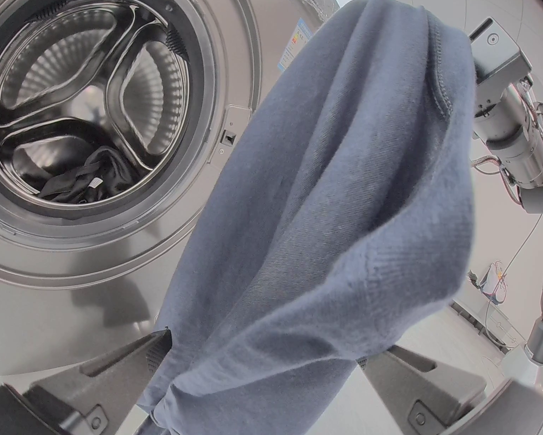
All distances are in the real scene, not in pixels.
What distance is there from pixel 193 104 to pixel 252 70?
9.8cm

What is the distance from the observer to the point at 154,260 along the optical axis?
248 millimetres

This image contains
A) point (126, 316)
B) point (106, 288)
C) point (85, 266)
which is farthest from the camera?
point (126, 316)

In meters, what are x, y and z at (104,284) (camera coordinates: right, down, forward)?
(-0.241, 0.092, 0.191)

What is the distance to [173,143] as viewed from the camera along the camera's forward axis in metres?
0.269

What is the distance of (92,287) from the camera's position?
0.581 feet

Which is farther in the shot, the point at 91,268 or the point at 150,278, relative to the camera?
the point at 150,278

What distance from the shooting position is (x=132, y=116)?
0.341 m

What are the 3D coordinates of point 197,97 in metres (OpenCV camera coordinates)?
(-0.094, -0.162, 0.212)

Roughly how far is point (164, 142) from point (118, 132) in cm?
13.2

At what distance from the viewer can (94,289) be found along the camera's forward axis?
180 millimetres

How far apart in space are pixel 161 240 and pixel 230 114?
0.213 meters

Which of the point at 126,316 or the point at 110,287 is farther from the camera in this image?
the point at 126,316

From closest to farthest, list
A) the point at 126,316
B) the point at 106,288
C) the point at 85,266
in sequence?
1. the point at 85,266
2. the point at 106,288
3. the point at 126,316

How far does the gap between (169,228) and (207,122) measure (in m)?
0.163

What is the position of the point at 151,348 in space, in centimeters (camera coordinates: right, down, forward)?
(-5.9, 6.5, 6.6)

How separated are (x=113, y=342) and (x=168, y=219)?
28.7 centimetres

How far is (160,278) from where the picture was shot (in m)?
0.271

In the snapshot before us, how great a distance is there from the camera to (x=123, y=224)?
0.192 m

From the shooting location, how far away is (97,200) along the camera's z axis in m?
0.216

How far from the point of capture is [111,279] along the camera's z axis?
19.8 centimetres

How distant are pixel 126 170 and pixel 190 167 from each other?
126 millimetres

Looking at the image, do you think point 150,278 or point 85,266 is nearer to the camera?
point 85,266
